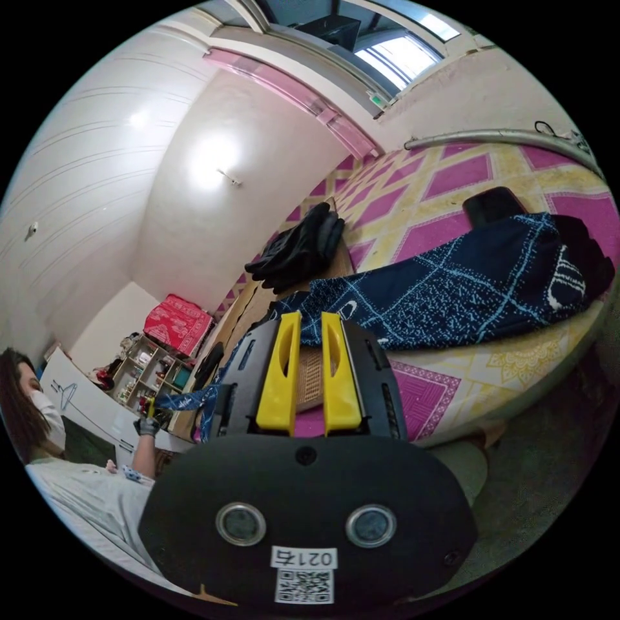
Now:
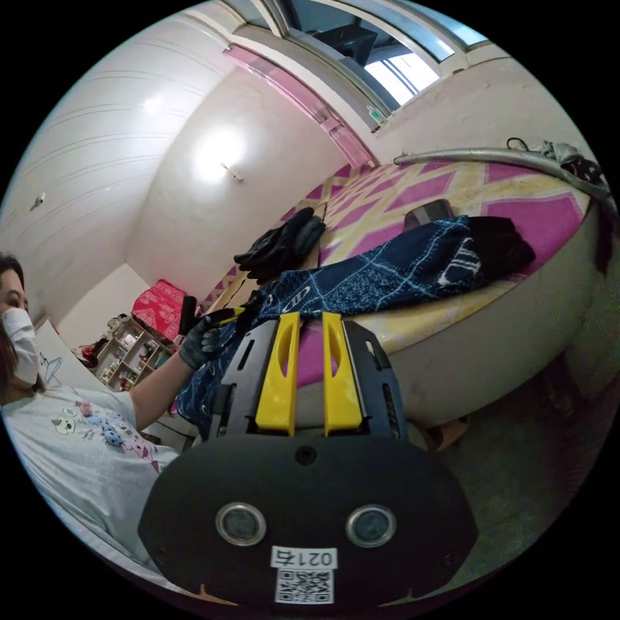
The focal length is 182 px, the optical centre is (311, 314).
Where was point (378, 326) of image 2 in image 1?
[480, 363]
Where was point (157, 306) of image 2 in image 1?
[169, 321]
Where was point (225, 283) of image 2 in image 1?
[236, 292]
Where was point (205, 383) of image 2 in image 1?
hidden
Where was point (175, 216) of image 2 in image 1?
[176, 229]
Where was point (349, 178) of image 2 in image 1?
[352, 170]
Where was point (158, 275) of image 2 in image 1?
[167, 290]
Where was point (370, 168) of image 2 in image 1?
[374, 158]
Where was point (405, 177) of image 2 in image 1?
[426, 163]
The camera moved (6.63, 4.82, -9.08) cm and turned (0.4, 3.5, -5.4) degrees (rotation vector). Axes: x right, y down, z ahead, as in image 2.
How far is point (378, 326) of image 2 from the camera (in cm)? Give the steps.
Match in image 1: (480, 363)
Lens distortion: too large to triangulate
Depth ≈ 23.2 cm
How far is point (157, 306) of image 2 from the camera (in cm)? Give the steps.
Match in image 1: (169, 321)
Lens distortion: too large to triangulate
Depth ≈ 248.5 cm
